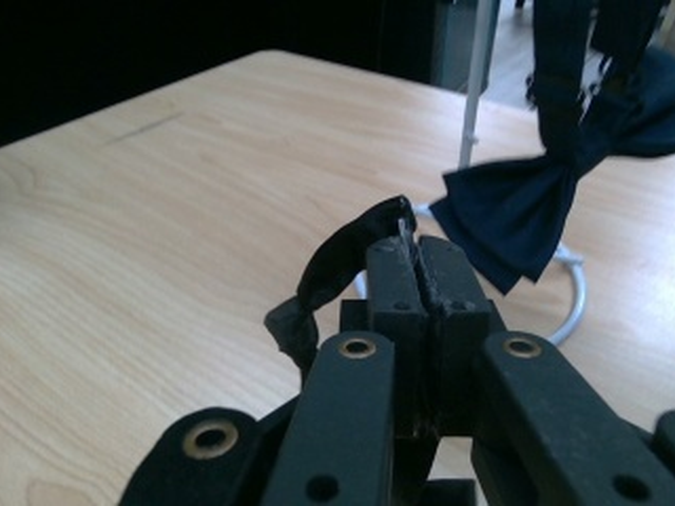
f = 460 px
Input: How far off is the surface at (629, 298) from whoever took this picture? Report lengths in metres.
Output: About 0.250 m.
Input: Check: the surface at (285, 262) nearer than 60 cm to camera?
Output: Yes.
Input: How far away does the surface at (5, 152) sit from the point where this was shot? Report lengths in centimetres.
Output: About 42.5 cm.
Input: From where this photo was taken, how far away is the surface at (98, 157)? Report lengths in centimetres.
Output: The camera is 41.0 cm from the surface at (98, 157).
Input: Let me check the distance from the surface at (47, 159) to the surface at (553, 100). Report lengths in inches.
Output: Roughly 16.3 in.
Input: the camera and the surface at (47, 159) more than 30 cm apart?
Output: Yes.
